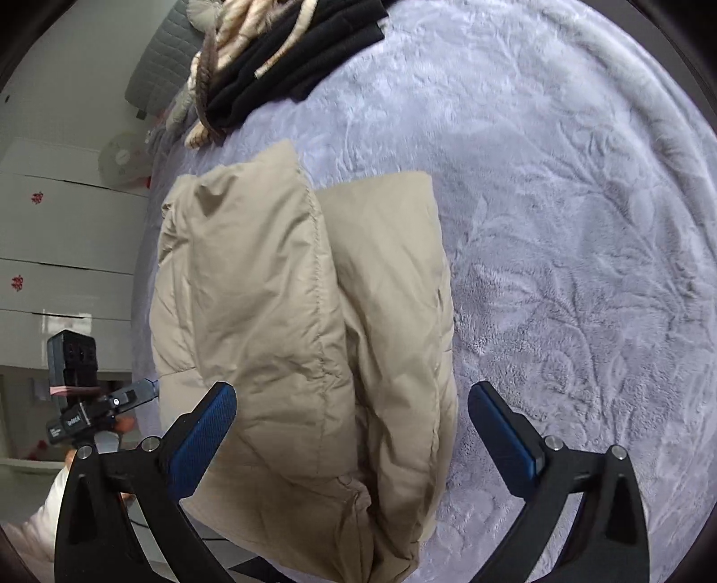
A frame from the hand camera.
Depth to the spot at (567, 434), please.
Around 0.101 m
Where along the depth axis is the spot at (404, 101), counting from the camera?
Around 0.186 m
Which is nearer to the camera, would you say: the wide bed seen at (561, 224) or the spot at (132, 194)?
The wide bed seen at (561, 224)
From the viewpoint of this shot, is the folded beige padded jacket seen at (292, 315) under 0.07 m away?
No
